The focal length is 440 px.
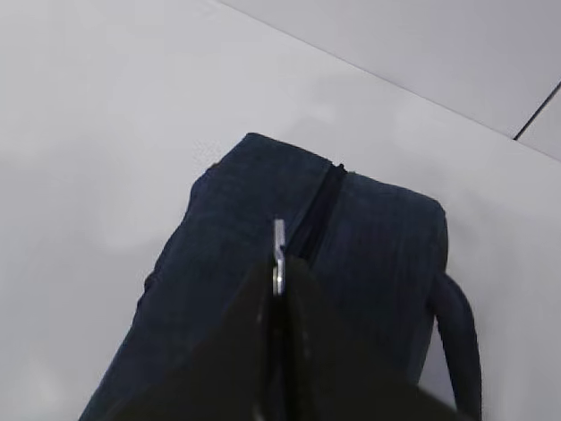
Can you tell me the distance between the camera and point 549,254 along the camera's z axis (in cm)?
39.1

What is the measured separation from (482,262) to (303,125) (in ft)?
0.684

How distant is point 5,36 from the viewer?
1.574ft

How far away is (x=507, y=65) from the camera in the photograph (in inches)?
15.09

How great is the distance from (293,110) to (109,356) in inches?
11.06

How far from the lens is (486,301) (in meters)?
0.369

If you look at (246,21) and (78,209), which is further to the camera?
(246,21)

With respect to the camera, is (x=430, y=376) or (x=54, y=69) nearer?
(x=430, y=376)

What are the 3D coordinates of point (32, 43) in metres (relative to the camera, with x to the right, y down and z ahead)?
(-0.270, -0.182, 0.477)

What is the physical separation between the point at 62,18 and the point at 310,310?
0.538m

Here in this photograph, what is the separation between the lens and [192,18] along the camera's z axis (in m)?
0.510

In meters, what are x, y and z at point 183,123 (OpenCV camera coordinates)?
(-0.097, -0.087, 0.437)

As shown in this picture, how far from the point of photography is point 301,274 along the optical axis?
10.5 cm

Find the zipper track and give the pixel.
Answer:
[322, 204]

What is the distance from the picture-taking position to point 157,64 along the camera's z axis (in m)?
0.472

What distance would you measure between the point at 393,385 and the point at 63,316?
336mm

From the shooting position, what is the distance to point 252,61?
48.2 centimetres
